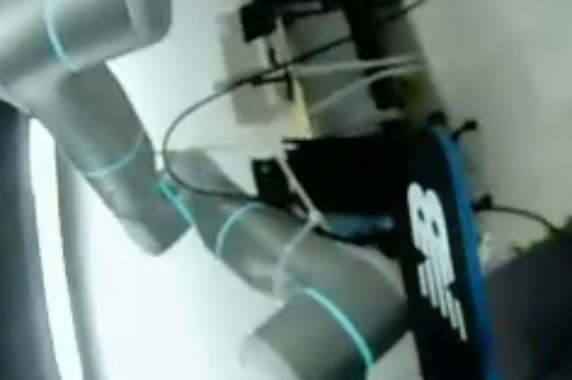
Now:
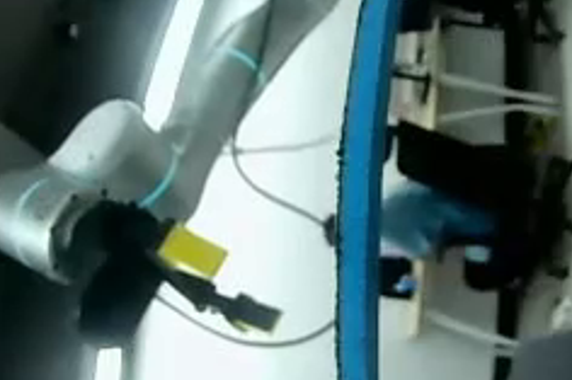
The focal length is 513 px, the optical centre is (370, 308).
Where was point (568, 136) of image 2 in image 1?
[436, 86]
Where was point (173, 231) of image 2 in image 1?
moved
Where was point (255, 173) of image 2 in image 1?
hidden
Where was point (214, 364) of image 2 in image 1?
out of view
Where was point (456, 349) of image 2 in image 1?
hidden
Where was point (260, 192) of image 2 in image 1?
hidden
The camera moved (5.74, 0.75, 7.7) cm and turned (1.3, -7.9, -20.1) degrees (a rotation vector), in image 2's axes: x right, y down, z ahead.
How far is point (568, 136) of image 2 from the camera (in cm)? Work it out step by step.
Match in image 1: (436, 86)
Lens distortion: too large to triangulate
Estimated depth ≈ 249.5 cm
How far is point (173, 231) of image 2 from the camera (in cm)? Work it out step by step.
Match in image 1: it moved, so can't triangulate
Estimated depth ≈ 30.2 cm
